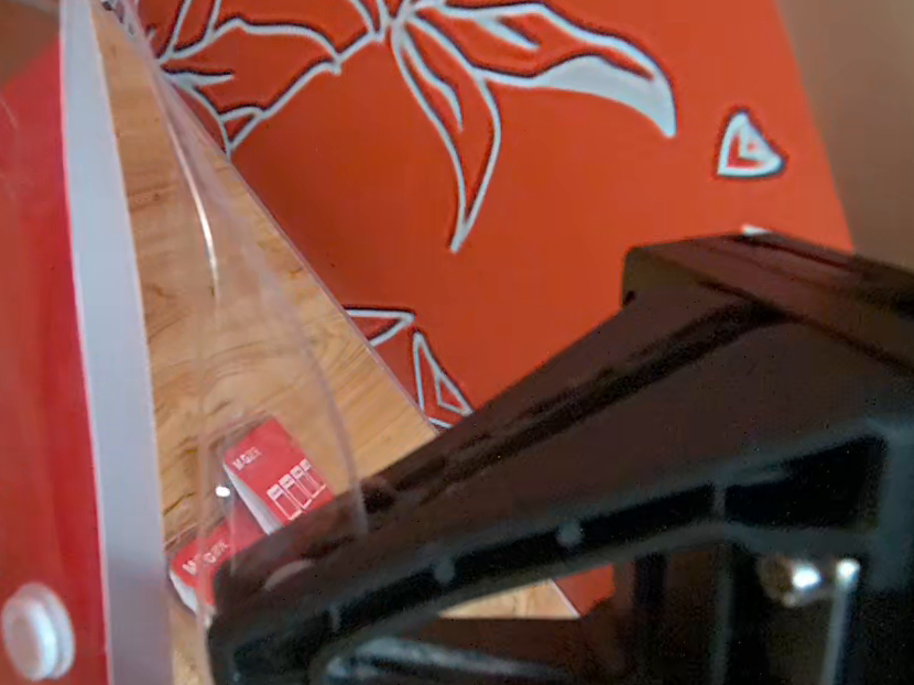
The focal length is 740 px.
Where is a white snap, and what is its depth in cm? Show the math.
Pixel: (31, 618)
Edge pixels: (22, 586), (52, 678)
Apparent size = √((52 - 22)² + (678 - 586)²) = 97 px
Real size ≈ 1.3 cm
Distance = focal length × real size / apparent size = 740 × 1.3 / 97 = 9.9 cm
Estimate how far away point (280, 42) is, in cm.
57.9
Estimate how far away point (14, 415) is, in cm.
9.9
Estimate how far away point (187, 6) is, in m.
0.605
